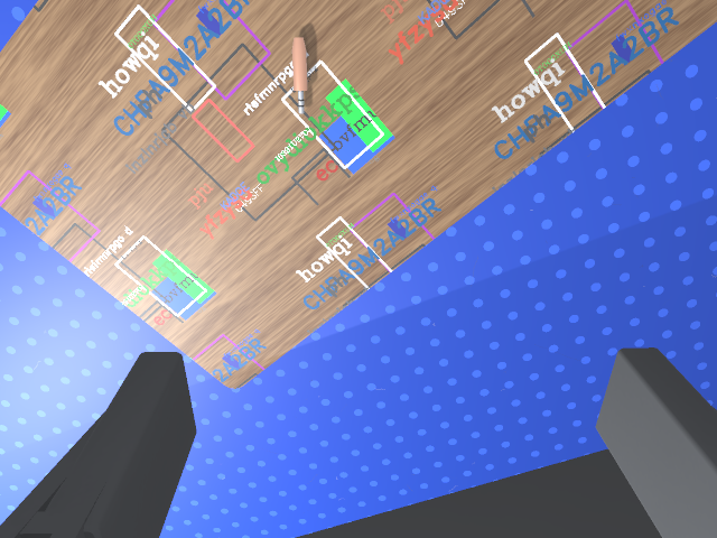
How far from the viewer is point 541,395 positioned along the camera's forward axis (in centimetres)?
42.2

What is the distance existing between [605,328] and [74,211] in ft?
1.337

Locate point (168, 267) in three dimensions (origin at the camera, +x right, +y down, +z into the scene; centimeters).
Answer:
(-14.2, -0.1, 37.2)

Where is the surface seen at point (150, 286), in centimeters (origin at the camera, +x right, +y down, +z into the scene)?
(-15.8, 1.3, 38.0)

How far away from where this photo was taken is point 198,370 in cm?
41.5

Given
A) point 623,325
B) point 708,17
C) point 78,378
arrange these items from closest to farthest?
point 708,17 → point 623,325 → point 78,378

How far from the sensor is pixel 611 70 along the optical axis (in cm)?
30.9

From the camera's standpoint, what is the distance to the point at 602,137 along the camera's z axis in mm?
327

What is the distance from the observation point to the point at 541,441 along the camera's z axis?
445mm

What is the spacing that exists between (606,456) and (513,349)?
279 mm

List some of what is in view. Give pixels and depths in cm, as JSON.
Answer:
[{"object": "plug", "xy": [299, 70], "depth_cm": 30.3}]

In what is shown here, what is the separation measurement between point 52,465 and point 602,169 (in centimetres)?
53.2

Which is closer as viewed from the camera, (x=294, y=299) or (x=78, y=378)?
(x=294, y=299)

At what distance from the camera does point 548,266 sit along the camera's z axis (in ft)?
1.211

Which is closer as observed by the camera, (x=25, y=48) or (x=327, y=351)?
(x=25, y=48)

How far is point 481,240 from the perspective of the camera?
361 millimetres

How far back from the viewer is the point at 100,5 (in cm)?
29.6

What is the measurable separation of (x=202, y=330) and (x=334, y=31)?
0.790 feet
